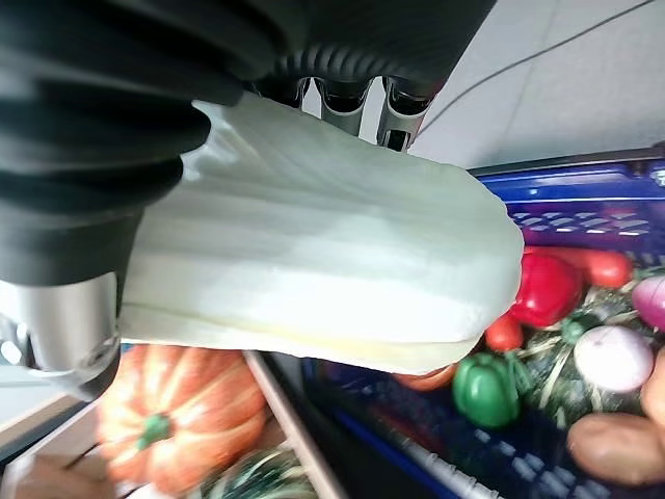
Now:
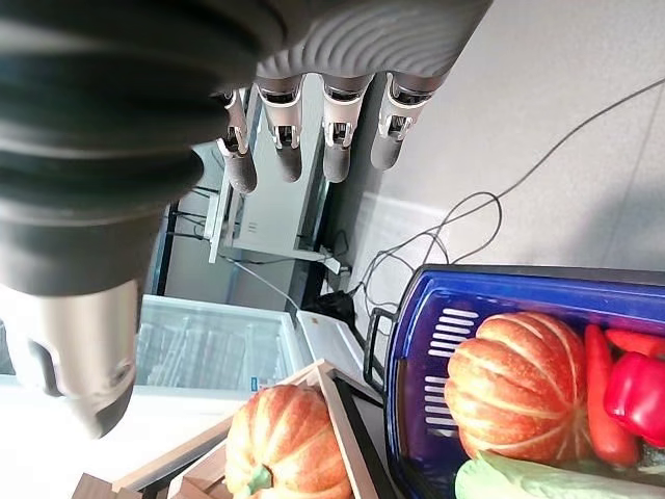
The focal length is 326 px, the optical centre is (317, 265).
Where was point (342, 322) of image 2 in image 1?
hidden
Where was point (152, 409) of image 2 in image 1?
out of view
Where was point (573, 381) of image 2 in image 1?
hidden
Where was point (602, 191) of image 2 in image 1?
[479, 148]
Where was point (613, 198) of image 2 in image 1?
[487, 154]
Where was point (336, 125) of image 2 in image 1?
moved
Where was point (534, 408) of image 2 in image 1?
hidden
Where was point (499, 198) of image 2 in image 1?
hidden
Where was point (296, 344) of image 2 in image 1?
hidden
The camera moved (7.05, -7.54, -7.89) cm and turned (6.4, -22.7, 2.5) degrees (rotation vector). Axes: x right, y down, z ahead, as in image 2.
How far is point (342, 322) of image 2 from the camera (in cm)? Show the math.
In image 1: hidden, so can't triangulate
Depth by eye ≈ 164.2 cm
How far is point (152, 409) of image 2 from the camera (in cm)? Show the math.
In image 1: out of view, so can't triangulate
Depth by eye ≈ 88.6 cm
